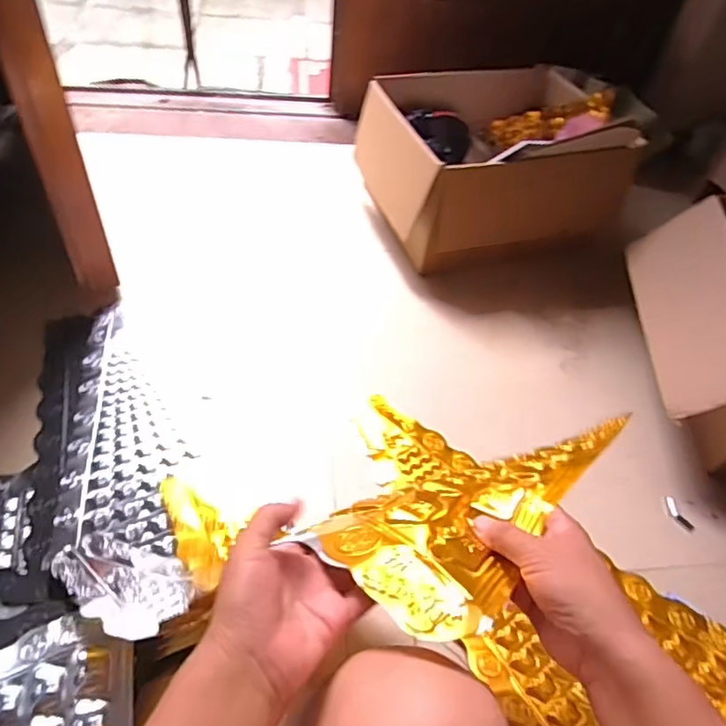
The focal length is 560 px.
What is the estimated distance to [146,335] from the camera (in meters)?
1.123

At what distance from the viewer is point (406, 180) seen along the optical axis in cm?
123.0

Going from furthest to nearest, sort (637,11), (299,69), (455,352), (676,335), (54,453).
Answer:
(299,69), (637,11), (455,352), (676,335), (54,453)

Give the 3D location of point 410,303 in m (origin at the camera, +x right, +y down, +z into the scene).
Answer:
(0.109, -0.136, 1.285)

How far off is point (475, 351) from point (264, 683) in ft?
3.150

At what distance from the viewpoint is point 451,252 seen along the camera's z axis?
4.186ft

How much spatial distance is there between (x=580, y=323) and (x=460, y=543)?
0.981m

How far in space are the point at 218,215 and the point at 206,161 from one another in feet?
0.794

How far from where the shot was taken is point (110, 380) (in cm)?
103.8

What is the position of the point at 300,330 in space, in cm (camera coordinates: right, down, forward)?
(-13.5, -7.1, 121.1)

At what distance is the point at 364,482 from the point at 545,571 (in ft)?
1.980

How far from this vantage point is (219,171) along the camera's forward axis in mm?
1595

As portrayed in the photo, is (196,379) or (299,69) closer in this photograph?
(196,379)

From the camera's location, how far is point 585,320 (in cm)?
127.2

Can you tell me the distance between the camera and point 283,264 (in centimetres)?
138.6

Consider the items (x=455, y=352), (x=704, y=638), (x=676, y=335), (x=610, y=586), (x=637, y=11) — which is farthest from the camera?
(x=637, y=11)

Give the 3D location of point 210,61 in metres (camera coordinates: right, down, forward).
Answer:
(-0.604, -1.195, 2.226)

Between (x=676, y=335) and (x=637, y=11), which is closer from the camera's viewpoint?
(x=676, y=335)

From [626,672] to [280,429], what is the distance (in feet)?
2.424

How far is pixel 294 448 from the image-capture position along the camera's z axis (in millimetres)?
970

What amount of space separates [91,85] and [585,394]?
70.65 inches

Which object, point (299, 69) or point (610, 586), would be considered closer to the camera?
point (610, 586)

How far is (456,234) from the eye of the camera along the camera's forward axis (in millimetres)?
1239
